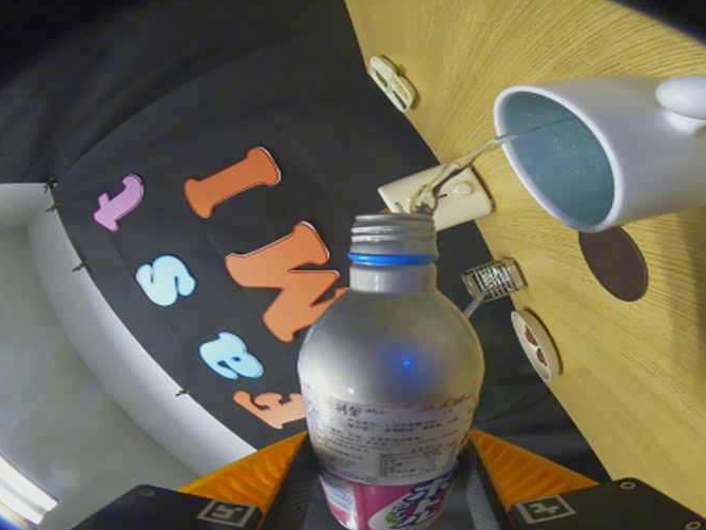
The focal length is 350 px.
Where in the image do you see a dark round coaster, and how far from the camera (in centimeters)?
(613, 263), 24.5 centimeters

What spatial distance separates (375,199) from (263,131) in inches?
12.96

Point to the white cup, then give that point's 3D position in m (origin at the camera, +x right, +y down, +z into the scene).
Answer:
(642, 158), at (0.087, -0.043, 0.074)

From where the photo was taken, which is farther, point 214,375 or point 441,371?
point 214,375

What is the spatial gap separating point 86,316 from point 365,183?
3.605 feet

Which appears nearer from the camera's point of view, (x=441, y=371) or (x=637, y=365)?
(x=441, y=371)

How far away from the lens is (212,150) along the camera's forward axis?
0.76m

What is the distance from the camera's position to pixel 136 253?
854mm

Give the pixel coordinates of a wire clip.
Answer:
[494, 280]

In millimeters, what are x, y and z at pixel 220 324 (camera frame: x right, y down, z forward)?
(-393, 188, 949)

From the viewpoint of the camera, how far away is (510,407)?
3.382ft

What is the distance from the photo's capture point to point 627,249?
215 millimetres

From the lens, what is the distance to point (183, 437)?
1.23 meters

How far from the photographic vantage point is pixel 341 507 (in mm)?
104

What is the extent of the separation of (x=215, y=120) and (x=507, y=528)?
2.991ft

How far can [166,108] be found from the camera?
0.70m

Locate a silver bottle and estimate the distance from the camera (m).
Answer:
[388, 364], 0.086 m

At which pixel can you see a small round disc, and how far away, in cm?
(536,344), 56.8 cm

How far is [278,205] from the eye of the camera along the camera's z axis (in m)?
0.82

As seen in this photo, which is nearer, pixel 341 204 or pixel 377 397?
pixel 377 397

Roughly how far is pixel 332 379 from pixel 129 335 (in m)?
1.22

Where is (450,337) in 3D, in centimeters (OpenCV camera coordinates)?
(2.8, 2.3, 9.3)
